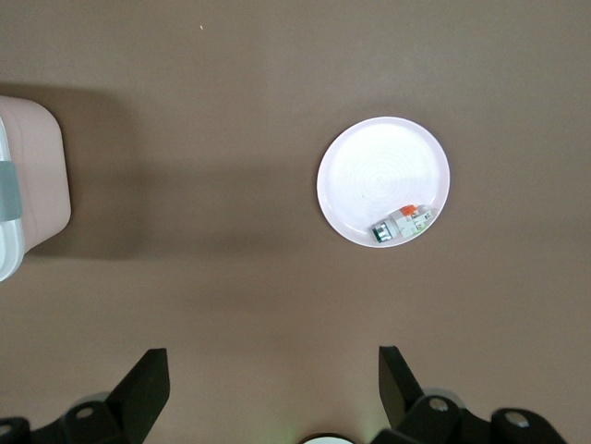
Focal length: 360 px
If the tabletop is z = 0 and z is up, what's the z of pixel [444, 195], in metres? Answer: 0.015 m
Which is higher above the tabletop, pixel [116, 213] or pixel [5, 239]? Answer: pixel [5, 239]
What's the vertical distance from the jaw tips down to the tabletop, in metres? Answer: 0.375 m
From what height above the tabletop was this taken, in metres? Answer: 0.516 m
